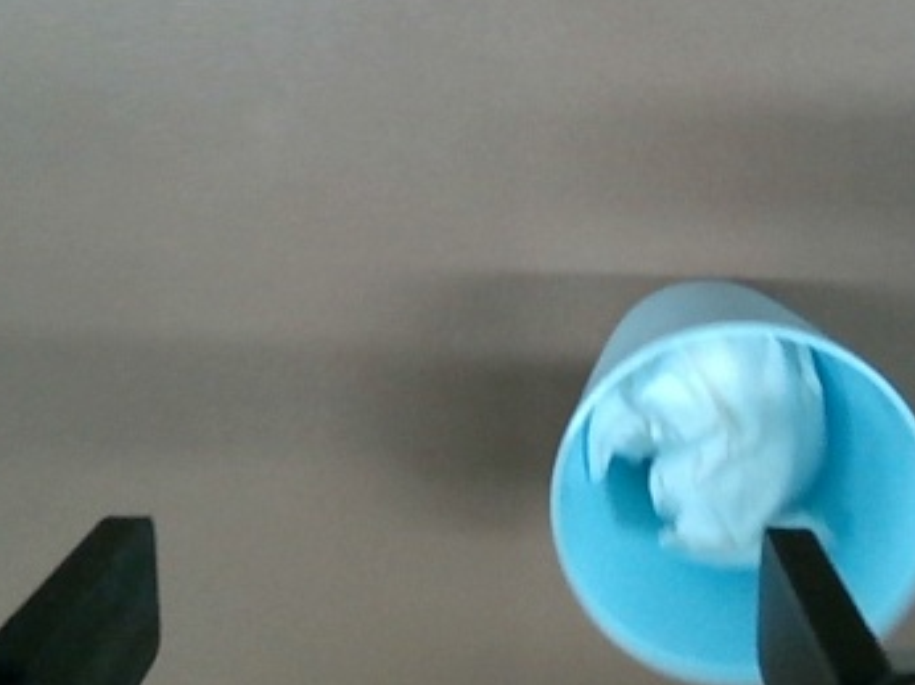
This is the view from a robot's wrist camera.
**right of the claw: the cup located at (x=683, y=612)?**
yes

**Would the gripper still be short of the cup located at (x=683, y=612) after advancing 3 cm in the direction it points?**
yes

